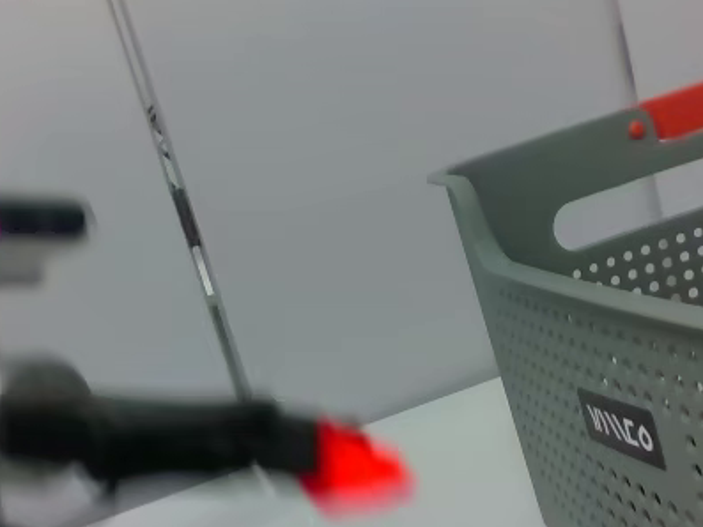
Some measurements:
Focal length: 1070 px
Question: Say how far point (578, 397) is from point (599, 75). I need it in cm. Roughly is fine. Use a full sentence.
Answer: A straight line from point (578, 397) to point (599, 75) would be 46 cm long.

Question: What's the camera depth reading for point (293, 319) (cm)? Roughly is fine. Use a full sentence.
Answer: The range from the camera to point (293, 319) is 80 cm.

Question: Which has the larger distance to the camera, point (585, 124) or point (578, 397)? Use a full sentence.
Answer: Given point (585, 124) and point (578, 397), the farther one from the lens is point (585, 124).

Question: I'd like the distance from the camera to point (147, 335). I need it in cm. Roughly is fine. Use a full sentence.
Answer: The distance from the camera to point (147, 335) is 78 cm.

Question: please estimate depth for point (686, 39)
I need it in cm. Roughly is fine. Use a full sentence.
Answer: In this image, the depth of point (686, 39) is roughly 84 cm.

